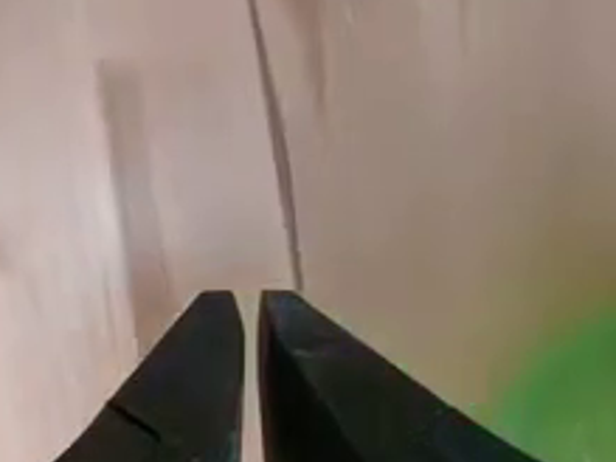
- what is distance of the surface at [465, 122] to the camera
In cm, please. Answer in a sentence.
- The estimated depth of the surface at [465, 122] from the camera is 24.4 centimetres.
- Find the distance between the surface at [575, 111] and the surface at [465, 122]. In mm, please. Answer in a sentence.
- distance from the surface at [575, 111] to the surface at [465, 122] is roughly 27 millimetres
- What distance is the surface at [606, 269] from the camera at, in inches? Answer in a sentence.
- From where the picture was taken, the surface at [606, 269] is about 9.7 inches away.
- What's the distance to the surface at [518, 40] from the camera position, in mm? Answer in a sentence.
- Along the camera's viewing axis, the surface at [518, 40] is 244 millimetres out.
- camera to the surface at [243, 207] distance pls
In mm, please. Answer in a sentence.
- From the lens, the surface at [243, 207] is about 243 millimetres away.
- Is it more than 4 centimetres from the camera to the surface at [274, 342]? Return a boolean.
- true
